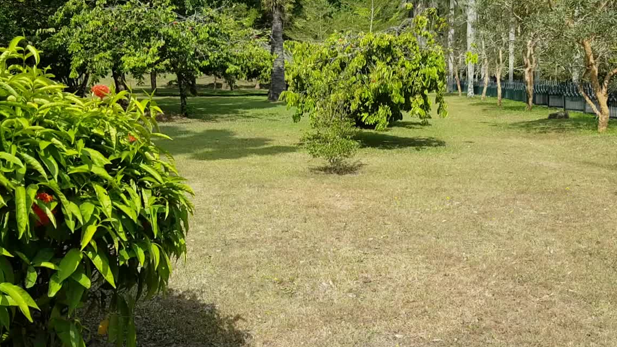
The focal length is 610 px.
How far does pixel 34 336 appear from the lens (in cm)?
261

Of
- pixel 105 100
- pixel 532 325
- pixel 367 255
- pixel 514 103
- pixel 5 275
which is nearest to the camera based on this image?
pixel 5 275

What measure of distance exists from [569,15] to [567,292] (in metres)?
15.1

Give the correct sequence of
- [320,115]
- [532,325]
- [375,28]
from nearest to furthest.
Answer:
[532,325] → [320,115] → [375,28]

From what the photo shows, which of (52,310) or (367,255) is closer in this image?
(52,310)

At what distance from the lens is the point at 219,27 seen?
71.6 ft

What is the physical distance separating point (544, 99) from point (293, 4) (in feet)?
82.1

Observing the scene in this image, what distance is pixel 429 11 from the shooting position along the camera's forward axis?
14829 millimetres

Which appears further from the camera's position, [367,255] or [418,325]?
[367,255]

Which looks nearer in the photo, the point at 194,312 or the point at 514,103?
the point at 194,312

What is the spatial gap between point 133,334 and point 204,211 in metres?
5.70

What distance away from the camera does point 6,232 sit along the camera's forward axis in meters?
2.18

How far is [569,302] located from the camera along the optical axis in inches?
198

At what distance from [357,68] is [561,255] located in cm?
931

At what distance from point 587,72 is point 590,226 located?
41.5ft

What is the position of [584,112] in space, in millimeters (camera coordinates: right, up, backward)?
(11251, 2480, -25035)

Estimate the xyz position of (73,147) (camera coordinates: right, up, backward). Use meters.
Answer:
(-0.94, 0.11, -2.44)

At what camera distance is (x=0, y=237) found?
7.26ft

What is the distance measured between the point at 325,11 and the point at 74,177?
58.9 m

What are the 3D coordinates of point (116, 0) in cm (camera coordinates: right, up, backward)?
(-636, 573, -2031)

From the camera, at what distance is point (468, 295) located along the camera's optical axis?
17.0 feet

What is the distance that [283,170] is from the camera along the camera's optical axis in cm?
1176

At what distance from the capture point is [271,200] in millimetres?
8967
